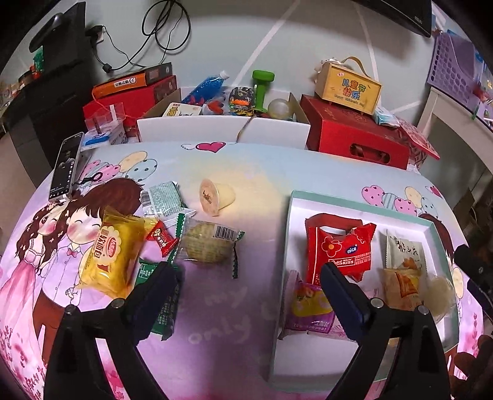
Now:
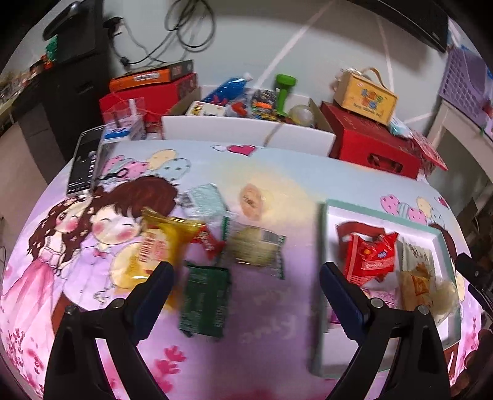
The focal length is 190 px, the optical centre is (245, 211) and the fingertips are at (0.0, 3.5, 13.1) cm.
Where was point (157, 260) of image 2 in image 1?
[109, 256]
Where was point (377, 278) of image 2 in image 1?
[353, 277]
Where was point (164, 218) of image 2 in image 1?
[122, 216]
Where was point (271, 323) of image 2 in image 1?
[223, 325]
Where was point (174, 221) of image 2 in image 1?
[130, 219]
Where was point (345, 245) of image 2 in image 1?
[312, 240]
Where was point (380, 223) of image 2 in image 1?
[359, 215]
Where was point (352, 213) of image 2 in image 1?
[324, 205]
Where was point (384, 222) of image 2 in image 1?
[364, 214]
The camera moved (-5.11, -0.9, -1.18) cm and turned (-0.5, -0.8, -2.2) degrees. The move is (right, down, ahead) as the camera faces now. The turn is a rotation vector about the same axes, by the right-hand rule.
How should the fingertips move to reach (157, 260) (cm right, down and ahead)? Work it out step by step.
In image 1: (109, 256)
Lens distortion: too large to triangulate
Estimated depth ≈ 16.3 cm
Right of the camera ≈ -8.4 cm
Down from the camera ≈ 4.7 cm
Offset = (right, down, depth) − fingertips = (-8.4, 4.7, 16.3) − (0.0, 3.5, 13.1) = (-8.4, 1.2, 3.2) cm
Is that point where the fingertips would close? no
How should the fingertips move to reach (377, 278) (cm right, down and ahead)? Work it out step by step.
In image 1: (353, 277)
Lens distortion: too large to triangulate
Estimated depth ≈ 19.6 cm
Right of the camera ≈ 17.7 cm
Down from the camera ≈ 9.0 cm
Offset = (right, down, depth) − fingertips = (17.7, 9.0, 19.6) − (0.0, 3.5, 13.1) = (17.7, 5.5, 6.5) cm
Is that point where the fingertips would close? no
